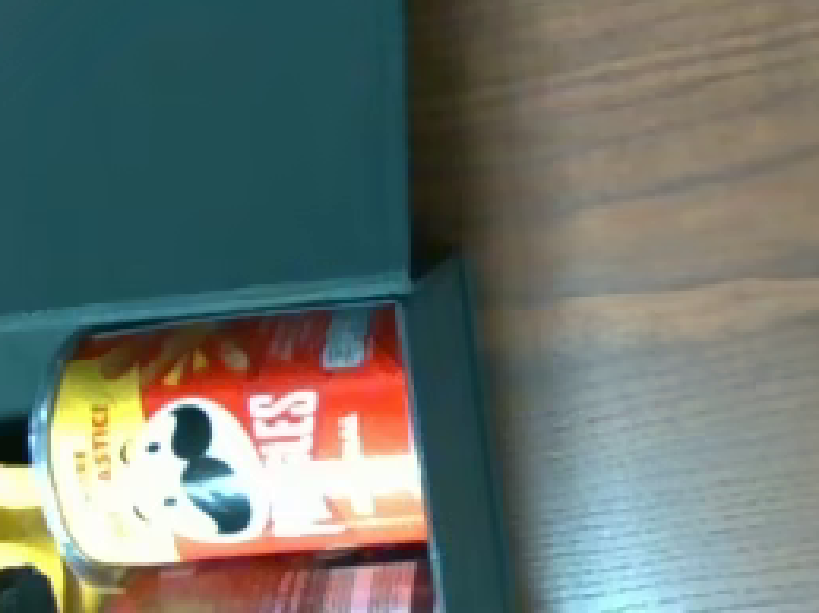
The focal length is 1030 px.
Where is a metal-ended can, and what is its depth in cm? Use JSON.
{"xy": [219, 428], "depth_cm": 25.7}
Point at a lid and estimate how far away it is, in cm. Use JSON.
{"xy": [42, 112], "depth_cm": 26.1}
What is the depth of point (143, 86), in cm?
25.9
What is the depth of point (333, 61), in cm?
25.5
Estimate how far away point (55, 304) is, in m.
0.243
